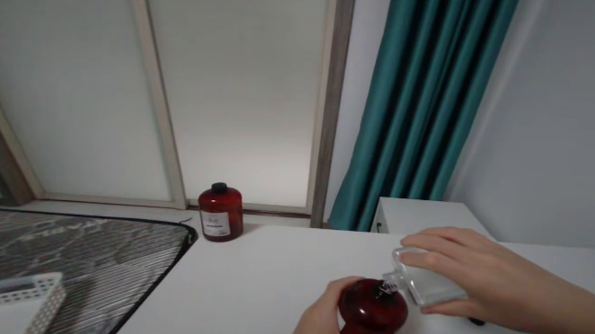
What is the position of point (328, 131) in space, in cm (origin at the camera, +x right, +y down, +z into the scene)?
(14.8, -22.4, 131.4)

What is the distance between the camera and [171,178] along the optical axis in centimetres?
188.2

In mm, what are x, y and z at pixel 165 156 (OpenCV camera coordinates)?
(-732, -86, 1766)

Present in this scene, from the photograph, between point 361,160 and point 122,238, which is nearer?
point 122,238

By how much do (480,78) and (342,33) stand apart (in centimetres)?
57.1

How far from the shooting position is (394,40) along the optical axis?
3.011 ft

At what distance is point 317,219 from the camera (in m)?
1.697

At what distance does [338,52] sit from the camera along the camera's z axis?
109.4 cm

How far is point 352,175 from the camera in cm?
134.7

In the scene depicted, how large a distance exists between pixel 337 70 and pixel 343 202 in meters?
0.847

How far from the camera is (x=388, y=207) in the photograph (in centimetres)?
119.7

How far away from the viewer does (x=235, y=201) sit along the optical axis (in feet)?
1.850

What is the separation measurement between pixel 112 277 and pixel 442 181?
1.240 meters

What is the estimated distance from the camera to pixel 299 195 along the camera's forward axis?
1769 mm

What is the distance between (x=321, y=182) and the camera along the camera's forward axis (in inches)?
60.63

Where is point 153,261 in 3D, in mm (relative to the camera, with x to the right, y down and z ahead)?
(-358, 320, 813)

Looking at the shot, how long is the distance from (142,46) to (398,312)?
159.6cm

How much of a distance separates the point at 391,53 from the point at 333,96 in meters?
0.337

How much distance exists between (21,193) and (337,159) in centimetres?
232.4

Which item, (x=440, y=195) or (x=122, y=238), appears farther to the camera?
(x=440, y=195)
